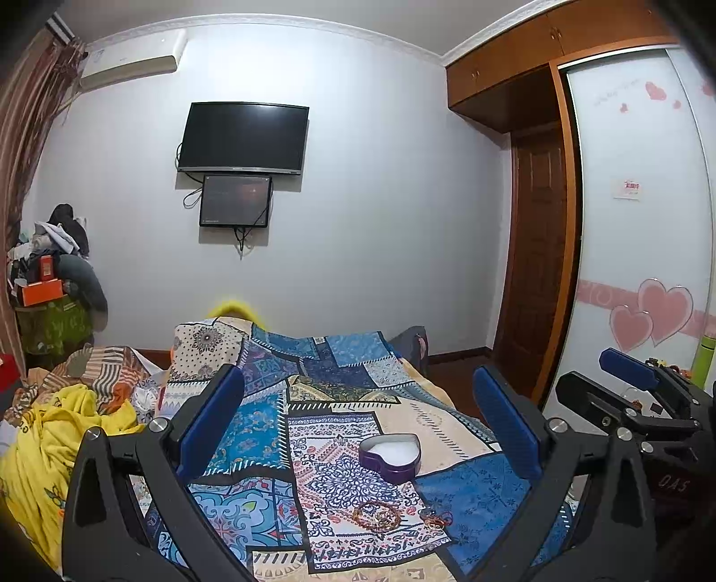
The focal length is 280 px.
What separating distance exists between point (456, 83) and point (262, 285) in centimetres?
203.1

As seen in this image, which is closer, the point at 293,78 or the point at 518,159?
the point at 293,78

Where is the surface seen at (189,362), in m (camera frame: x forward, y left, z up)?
(0.630, 0.460, -0.202)

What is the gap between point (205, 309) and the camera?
1.426 metres

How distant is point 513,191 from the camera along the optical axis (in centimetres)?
194.6

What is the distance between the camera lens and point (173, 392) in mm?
545

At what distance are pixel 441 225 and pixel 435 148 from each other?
569 mm

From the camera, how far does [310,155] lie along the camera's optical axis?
1.477 m

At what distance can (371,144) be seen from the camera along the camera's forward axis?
5.213ft

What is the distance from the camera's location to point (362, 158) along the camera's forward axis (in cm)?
158.7

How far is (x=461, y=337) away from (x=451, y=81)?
2.104 meters

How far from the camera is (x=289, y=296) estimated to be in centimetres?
159.4

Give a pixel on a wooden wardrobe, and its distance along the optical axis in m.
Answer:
(506, 90), 1.240 m

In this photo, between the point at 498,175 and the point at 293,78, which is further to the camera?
the point at 498,175

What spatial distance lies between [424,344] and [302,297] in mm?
807

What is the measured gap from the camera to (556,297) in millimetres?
1583

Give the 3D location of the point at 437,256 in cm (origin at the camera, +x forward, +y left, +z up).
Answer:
(190.5, -56.6, 22.9)

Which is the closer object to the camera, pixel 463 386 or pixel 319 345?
pixel 319 345
